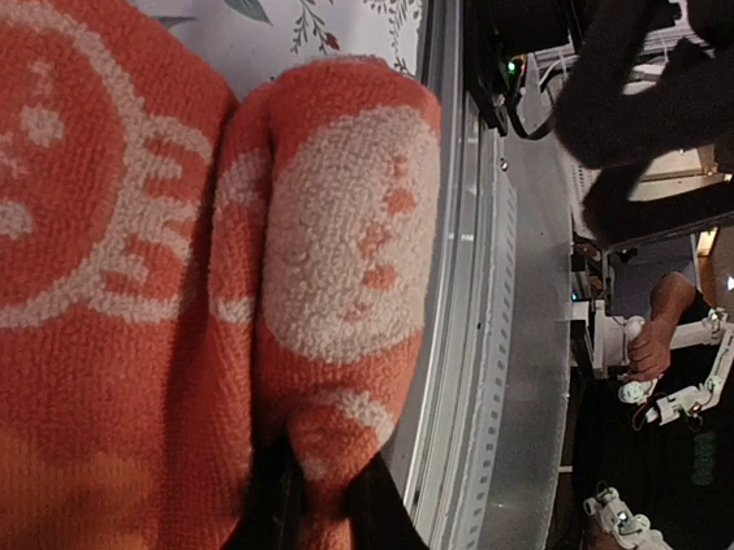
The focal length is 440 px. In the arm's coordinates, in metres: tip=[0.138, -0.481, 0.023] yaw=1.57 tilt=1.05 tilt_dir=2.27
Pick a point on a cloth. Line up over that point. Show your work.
Cloth: at (168, 276)
Going straight down, the gripper lands at: (287, 446)
Error right in the picture ≈ -0.035 m
Error up in the picture ≈ 0.040 m
Picture right, in the arm's axes = (cos(yaw), sin(yaw)) = (cos(1.57), sin(1.57)) = (0.001, 1.000)
Picture up, in the arm's axes = (-sin(yaw), cos(yaw)) = (-1.000, 0.001)
Move = error right × picture right + error up × picture up = -0.035 × (0.001, 1.000) + 0.040 × (-1.000, 0.001) = (-0.040, -0.035) m
Target = tip + move = (0.138, -0.481) + (-0.040, -0.035) = (0.098, -0.516) m
Length of the move = √((-0.040)² + (-0.035)²) = 0.053 m
Lined up before moving (within 0.02 m)? 0.053 ≥ 0.02, so no
